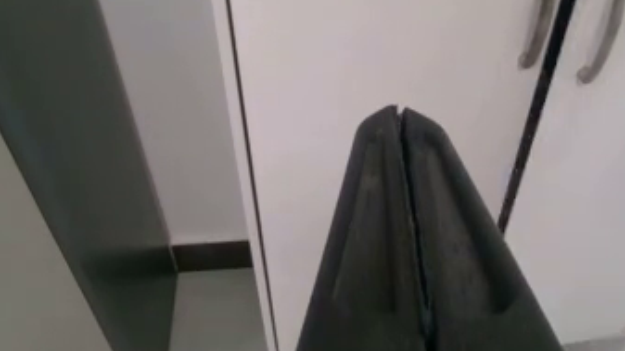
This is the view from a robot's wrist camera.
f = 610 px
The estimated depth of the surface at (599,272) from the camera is 0.668 m.
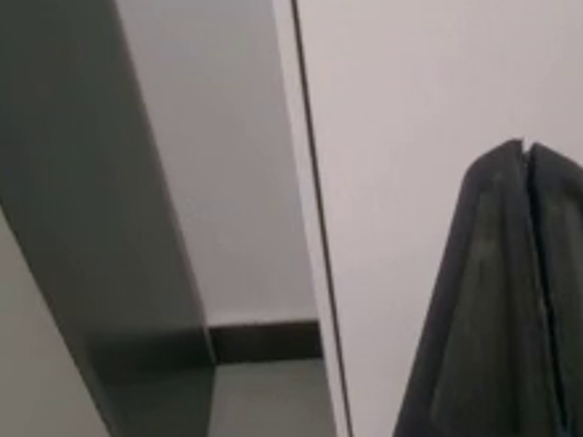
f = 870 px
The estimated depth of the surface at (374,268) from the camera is 0.555 m.
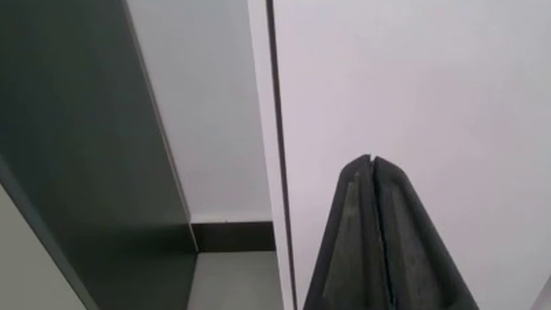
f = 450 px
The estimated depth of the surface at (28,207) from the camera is 0.331 m.
